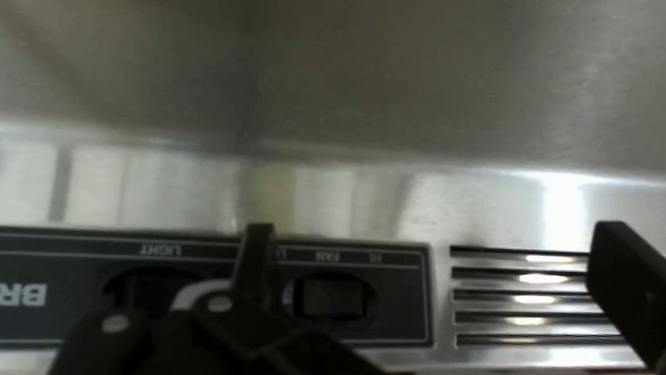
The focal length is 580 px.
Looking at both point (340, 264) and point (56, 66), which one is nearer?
point (56, 66)

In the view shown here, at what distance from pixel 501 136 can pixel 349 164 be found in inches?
1.87

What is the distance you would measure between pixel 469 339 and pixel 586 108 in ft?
0.251

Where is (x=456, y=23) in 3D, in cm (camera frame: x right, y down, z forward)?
(3.0, -4.0, 14.1)

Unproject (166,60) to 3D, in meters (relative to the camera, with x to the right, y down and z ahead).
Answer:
(-0.040, -0.031, 0.141)

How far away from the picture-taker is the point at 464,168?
0.617 ft

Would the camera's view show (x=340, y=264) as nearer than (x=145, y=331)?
No

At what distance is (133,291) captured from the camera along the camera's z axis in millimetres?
152

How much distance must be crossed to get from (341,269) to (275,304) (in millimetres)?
26

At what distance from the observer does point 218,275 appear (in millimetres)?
159

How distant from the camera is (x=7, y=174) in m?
0.150

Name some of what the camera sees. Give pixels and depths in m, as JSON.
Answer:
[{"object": "dark rocker light switch", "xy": [149, 289], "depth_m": 0.153}, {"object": "stainless-steel range hood", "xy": [491, 60], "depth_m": 0.153}]

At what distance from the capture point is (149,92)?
15.0 cm

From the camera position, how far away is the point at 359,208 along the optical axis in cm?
17.5

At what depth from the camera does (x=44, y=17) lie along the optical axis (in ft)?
0.420

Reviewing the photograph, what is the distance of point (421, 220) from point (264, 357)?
9.8 cm

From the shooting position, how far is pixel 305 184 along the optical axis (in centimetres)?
17.3

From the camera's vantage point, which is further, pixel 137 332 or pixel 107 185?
pixel 107 185
